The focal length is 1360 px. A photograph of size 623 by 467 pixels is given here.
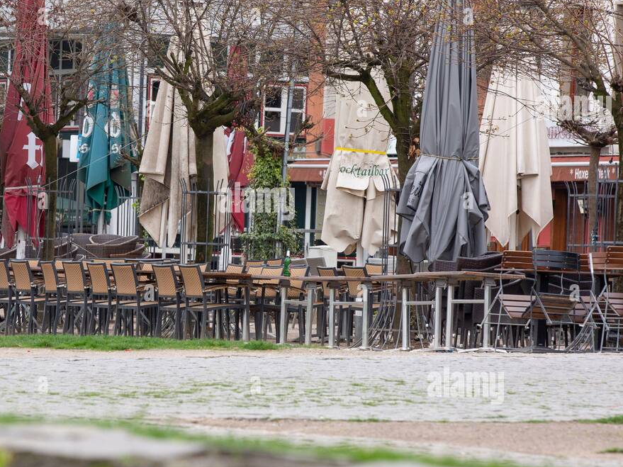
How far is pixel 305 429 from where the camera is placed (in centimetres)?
690

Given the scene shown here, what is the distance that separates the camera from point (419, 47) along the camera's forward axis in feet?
58.9

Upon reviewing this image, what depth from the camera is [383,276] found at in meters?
14.6

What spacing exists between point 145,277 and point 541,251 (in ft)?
19.1

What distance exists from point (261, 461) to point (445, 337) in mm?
11528

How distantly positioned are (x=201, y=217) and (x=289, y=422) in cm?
1186

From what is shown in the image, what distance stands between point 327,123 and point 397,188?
2218 centimetres

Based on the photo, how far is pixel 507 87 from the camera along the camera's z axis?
21974 mm

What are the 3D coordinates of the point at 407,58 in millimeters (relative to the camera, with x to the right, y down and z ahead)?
(1255, -2282, 17801)

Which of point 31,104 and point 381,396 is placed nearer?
point 381,396

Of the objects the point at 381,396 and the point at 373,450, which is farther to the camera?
the point at 381,396

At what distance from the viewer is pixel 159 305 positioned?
16.8 m

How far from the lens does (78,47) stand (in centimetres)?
2838

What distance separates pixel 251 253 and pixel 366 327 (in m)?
16.7

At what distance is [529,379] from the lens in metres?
10.6

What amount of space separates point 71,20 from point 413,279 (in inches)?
393

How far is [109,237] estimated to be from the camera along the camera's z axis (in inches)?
1086

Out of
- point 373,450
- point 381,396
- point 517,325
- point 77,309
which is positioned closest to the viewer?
point 373,450

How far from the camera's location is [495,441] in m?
6.73

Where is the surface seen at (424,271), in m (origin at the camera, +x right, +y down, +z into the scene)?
(1.39, 0.46, 16.88)

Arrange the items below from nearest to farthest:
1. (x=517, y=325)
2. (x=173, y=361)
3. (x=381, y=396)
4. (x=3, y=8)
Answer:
1. (x=381, y=396)
2. (x=173, y=361)
3. (x=517, y=325)
4. (x=3, y=8)

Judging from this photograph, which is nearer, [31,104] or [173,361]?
[173,361]

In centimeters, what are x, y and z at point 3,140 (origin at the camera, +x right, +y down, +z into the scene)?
(-492, -148, 2154)
